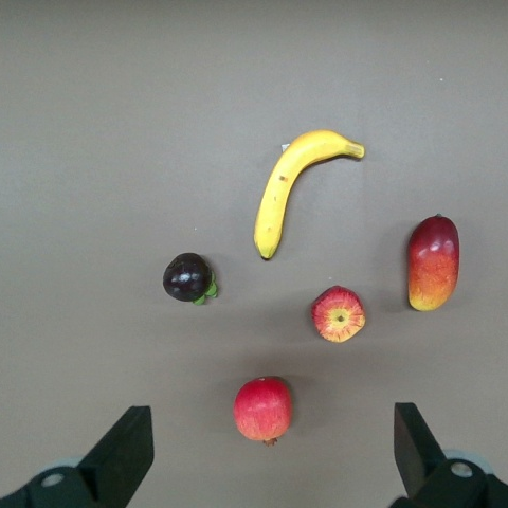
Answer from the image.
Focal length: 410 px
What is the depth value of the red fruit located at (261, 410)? 20.0 in
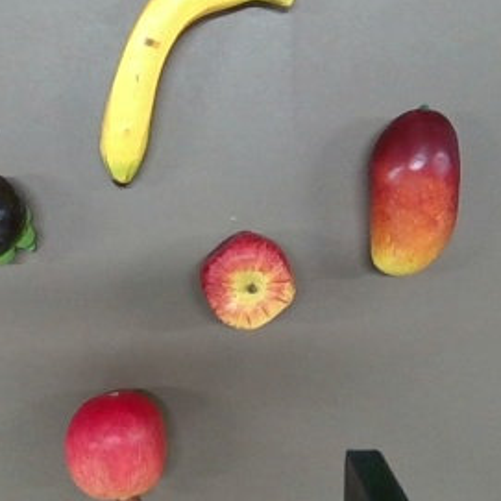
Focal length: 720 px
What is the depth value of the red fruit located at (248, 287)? 19.6 in
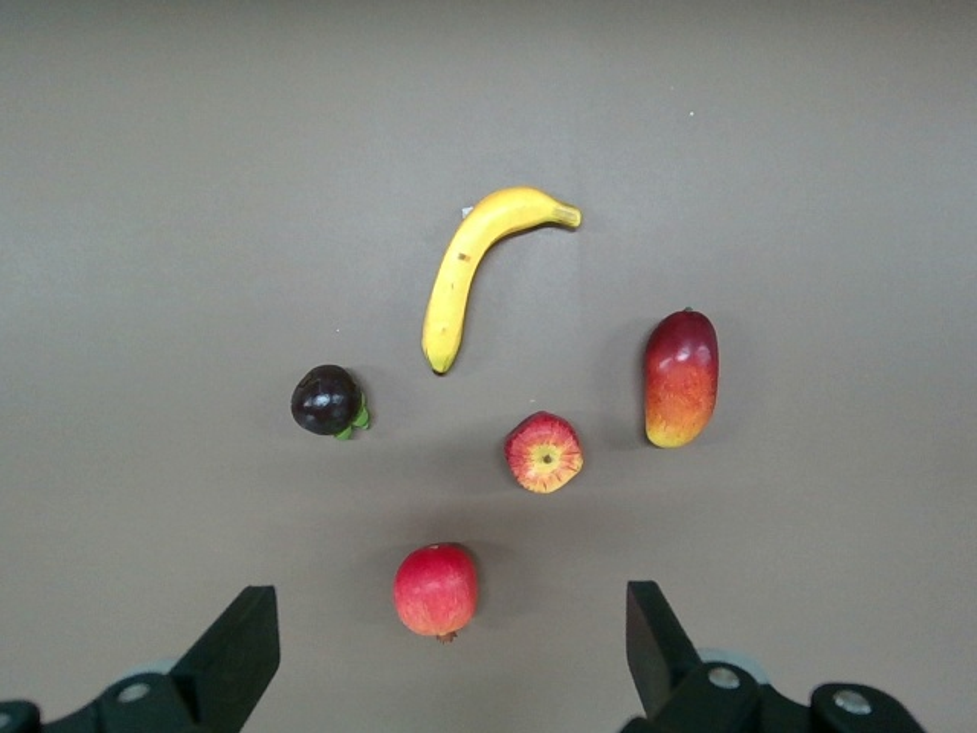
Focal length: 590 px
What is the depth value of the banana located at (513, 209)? 19.9 in
